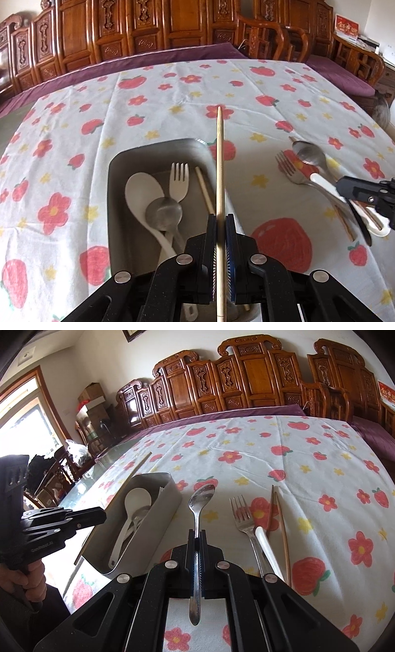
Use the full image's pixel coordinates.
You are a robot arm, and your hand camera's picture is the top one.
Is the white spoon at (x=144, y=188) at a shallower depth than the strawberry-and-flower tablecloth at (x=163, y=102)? yes
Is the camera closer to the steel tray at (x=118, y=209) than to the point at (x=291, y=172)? yes
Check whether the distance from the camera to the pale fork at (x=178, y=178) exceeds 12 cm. yes
